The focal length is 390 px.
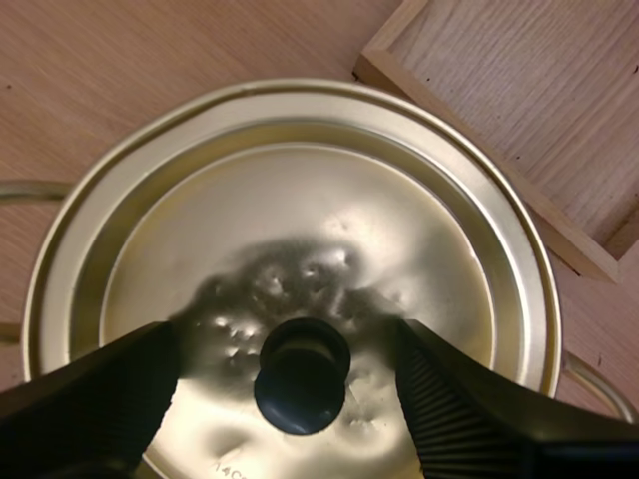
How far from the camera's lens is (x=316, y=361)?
9.8cm

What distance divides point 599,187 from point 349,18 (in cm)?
15.0

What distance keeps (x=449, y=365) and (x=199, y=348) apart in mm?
80

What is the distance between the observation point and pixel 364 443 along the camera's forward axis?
13.0cm

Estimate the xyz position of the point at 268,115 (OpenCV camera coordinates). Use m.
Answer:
(-0.018, -0.037, 0.117)

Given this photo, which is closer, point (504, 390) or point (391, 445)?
point (504, 390)

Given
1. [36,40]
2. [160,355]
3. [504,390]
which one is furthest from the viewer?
[36,40]

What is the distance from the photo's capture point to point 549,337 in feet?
0.420

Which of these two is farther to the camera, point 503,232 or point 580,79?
point 580,79

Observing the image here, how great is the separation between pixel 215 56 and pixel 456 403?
182 millimetres

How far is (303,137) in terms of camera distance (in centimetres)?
12.2

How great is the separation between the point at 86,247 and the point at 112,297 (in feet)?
0.060

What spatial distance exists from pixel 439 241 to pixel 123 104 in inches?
6.34

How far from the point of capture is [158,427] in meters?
0.104

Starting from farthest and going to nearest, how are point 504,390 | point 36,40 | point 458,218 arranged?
point 36,40, point 458,218, point 504,390

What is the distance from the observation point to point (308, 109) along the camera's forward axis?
0.117 metres

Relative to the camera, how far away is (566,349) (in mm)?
208

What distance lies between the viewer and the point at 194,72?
18.6 centimetres

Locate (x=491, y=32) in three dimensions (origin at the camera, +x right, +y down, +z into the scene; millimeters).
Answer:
(79, -98, 183)

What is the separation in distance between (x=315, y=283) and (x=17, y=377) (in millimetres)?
177

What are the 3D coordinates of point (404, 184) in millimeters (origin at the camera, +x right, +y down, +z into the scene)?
(25, -18, 127)

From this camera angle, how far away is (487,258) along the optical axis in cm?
12.9

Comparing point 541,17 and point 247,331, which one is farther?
point 541,17
